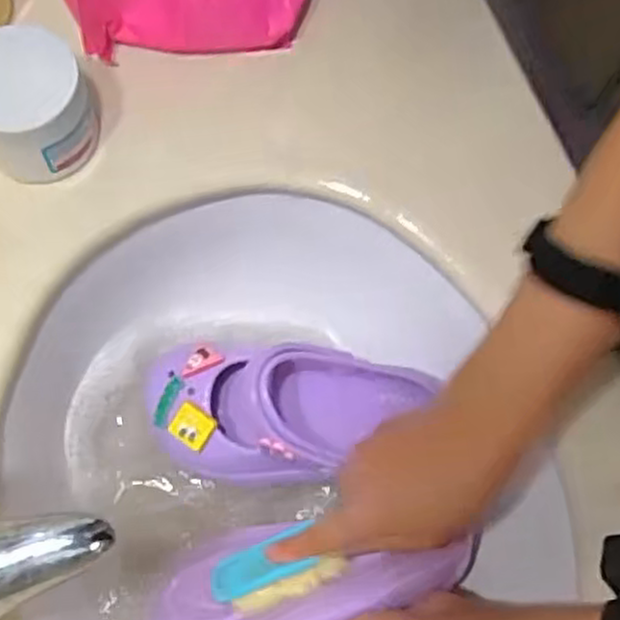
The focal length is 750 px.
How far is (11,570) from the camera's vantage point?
0.359 metres

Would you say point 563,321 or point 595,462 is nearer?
point 563,321

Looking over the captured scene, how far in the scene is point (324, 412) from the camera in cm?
55.3

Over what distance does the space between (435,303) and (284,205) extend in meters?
0.149

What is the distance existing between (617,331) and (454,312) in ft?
0.835

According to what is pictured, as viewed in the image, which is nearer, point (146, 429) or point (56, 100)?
point (56, 100)

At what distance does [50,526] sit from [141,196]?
0.777 ft

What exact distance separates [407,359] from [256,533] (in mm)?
194

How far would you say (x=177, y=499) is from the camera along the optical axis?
0.545 metres

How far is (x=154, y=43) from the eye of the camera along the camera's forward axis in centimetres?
54.8

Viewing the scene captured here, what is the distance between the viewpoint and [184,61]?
562mm

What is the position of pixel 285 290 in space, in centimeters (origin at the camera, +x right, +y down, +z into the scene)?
(-2.1, -1.4, 60.5)

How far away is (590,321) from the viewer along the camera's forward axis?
36.8cm

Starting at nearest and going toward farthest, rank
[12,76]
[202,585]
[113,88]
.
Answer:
[12,76] < [202,585] < [113,88]

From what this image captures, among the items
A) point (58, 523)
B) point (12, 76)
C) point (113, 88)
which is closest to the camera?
point (58, 523)

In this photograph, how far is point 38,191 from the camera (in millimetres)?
505

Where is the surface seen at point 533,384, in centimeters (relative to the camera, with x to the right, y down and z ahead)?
(11.2, 3.9, 38.9)

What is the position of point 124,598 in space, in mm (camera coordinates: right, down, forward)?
(-134, 209, 514)

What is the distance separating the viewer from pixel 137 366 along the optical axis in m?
0.576

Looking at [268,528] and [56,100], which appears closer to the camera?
[56,100]

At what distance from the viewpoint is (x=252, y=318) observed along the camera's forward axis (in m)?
0.606

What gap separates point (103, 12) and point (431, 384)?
13.50 inches

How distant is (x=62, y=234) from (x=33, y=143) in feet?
0.207
